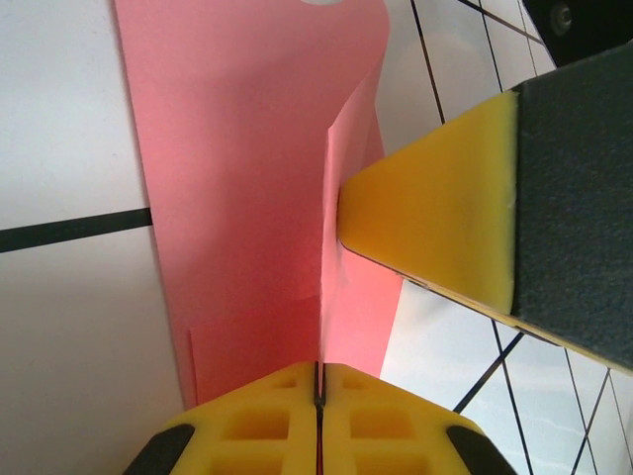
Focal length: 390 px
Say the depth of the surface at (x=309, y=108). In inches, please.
I'd estimate 5.0 inches.

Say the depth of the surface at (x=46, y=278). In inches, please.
I'd estimate 2.8 inches.

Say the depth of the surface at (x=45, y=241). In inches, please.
I'd estimate 2.9 inches.

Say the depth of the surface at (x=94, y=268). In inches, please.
I'd estimate 3.1 inches.

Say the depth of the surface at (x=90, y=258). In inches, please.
I'd estimate 3.0 inches.

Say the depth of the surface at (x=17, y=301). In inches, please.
I'd estimate 2.7 inches.

